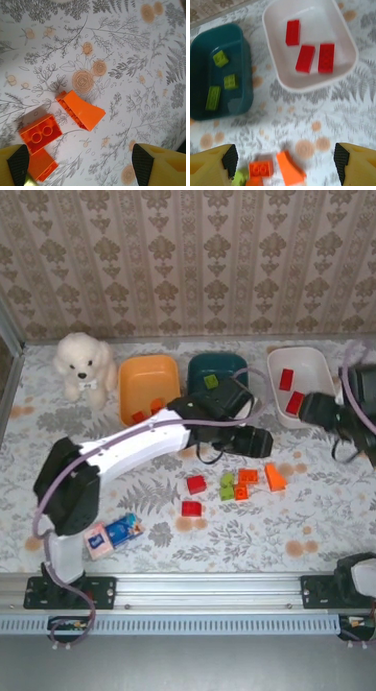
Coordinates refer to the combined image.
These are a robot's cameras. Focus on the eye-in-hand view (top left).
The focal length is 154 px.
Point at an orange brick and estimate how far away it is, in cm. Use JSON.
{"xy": [40, 133], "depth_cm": 19.7}
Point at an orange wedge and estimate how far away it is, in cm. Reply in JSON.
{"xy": [81, 110], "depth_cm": 21.2}
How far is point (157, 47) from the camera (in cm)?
33.5
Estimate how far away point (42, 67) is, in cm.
22.0
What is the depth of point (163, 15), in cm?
34.4
